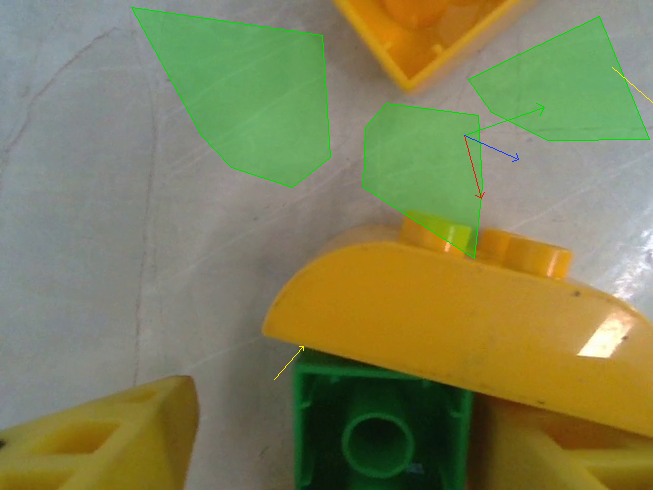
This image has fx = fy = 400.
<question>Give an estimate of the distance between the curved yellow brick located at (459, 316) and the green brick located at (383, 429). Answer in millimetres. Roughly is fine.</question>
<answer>Estimated: 31 mm.</answer>
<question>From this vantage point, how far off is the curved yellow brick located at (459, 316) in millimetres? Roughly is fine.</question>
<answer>Somewhere near 58 mm.</answer>
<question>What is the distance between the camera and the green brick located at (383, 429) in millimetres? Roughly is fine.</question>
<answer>Somewhere near 75 mm.</answer>
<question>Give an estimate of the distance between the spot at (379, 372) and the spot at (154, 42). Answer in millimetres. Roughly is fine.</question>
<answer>~85 mm</answer>
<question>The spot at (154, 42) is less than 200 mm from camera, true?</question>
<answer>Yes</answer>
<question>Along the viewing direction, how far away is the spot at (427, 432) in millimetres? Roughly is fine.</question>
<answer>It's about 76 mm away.</answer>
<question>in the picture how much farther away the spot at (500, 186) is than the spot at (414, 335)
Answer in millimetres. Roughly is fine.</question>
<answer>My estimate is 25 mm.</answer>
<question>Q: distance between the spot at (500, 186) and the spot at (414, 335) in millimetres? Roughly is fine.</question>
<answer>Roughly 44 mm.</answer>
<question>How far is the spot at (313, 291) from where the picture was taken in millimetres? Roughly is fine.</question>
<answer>Somewhere near 62 mm.</answer>
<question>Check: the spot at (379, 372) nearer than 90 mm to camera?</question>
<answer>Yes</answer>
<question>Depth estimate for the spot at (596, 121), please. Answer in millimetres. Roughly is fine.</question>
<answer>I'd estimate 81 mm.</answer>
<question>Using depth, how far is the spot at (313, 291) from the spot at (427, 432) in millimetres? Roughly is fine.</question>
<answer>38 mm or so.</answer>
